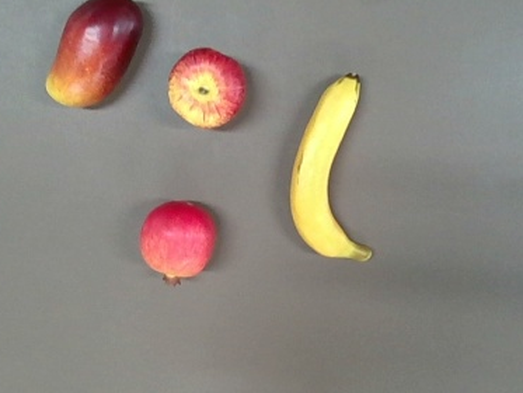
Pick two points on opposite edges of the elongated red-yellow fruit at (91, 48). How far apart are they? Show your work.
Physical size ≈ 6.6 cm
Endpoints: (60, 37), (129, 62)
Size in pixels = √((129 - 60)² + (62 - 37)²) = 73 px
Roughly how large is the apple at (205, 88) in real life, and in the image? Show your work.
Physical size ≈ 7.2 cm
Endpoints: (171, 71), (241, 106)
Size in pixels = √((241 - 171)² + (106 - 71)²) = 78 px
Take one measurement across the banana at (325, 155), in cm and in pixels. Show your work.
Physical size ≈ 16.4 cm
Endpoints: (321, 95), (333, 256)
Size in pixels = √((333 - 321)² + (256 - 95)²) = 161 px
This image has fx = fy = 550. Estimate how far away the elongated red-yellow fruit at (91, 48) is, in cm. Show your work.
Depth = focal length × physical size / size in pixels = 550 × 6.6 / 73 = 49.7 cm
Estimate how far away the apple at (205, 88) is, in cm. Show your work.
Depth = focal length × physical size / size in pixels = 550 × 7.2 / 78 = 50.8 cm
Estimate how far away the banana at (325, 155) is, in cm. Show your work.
Depth = focal length × physical size / size in pixels = 550 × 16.4 / 161 = 56.0 cm
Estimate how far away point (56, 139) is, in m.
0.582
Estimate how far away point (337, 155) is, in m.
0.571
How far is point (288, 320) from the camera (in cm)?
62.0
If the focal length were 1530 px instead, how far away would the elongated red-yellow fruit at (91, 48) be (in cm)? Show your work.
Depth = focal length × physical size / size in pixels = 1530 × 6.6 / 73 = 138.3 cm
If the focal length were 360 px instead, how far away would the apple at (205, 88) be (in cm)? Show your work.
Depth = focal length × physical size / size in pixels = 360 × 7.2 / 78 = 33.2 cm
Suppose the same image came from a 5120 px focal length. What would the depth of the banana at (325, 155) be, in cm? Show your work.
Depth = focal length × physical size / size in pixels = 5120 × 16.4 / 161 = 521.5 cm
